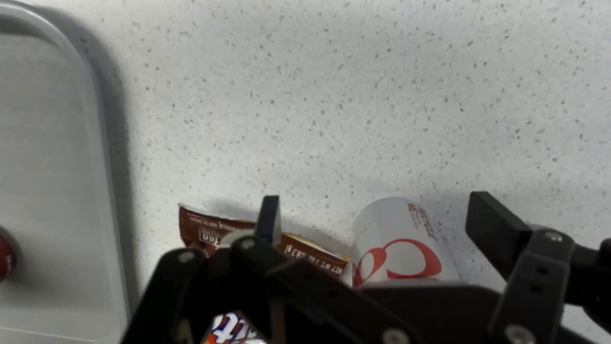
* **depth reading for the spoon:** Can't see any spoon.
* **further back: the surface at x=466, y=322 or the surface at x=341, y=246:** The surface at x=341, y=246.
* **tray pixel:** x=47, y=143
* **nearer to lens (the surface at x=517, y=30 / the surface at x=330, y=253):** The surface at x=517, y=30.
